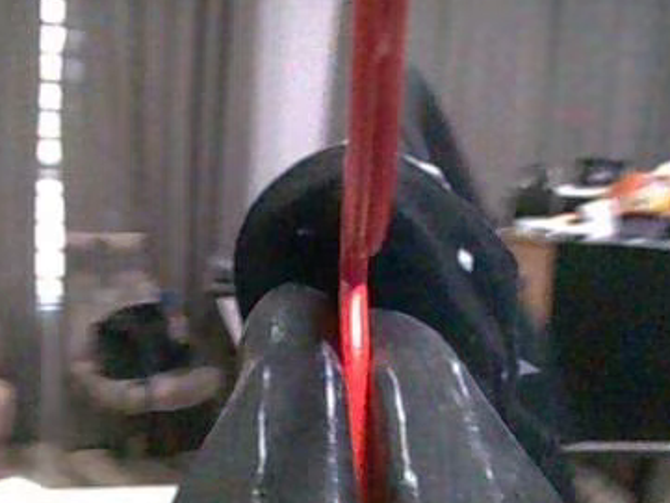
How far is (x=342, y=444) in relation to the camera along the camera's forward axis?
6.5 cm

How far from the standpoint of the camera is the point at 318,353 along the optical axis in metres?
0.07

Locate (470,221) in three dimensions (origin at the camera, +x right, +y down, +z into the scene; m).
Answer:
(0.021, -0.005, 0.124)

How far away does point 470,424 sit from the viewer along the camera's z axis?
67 mm

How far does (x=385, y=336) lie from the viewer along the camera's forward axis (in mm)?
79

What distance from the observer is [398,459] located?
6.3 centimetres

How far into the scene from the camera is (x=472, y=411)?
69mm

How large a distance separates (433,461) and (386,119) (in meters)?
0.03

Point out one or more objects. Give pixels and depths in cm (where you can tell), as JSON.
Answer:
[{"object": "dark garment", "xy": [427, 244], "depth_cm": 11.0}, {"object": "thin red hanger", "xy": [385, 39]}]

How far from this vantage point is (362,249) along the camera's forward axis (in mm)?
82

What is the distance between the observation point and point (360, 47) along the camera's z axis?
69mm

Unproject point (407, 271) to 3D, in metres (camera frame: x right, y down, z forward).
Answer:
(0.010, 0.003, 0.107)
